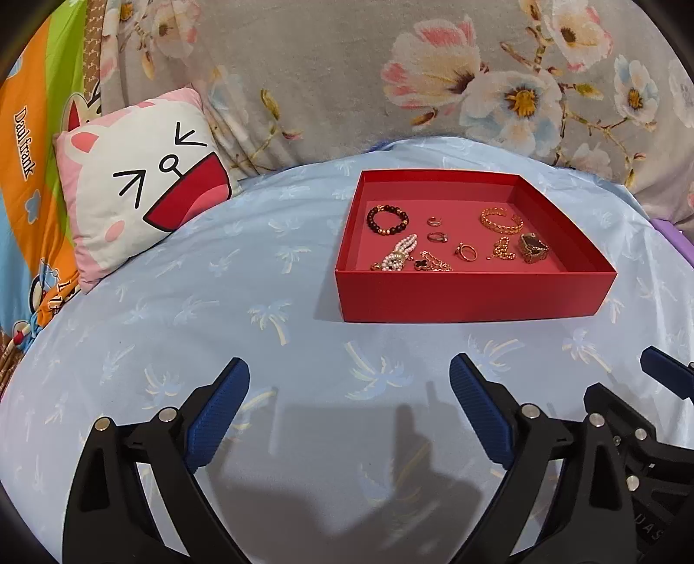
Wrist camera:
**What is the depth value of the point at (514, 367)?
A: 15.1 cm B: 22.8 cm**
A

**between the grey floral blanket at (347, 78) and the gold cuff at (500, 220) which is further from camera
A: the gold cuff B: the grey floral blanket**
B

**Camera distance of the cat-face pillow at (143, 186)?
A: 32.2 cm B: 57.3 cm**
A

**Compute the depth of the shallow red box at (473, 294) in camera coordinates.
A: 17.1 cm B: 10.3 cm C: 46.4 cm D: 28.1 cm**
A

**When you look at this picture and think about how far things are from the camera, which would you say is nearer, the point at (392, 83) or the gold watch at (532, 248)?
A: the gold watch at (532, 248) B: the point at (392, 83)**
A

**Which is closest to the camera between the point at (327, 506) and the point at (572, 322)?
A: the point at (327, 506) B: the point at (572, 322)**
A

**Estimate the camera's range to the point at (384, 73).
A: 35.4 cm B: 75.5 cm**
A

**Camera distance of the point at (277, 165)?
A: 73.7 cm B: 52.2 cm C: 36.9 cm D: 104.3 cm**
B

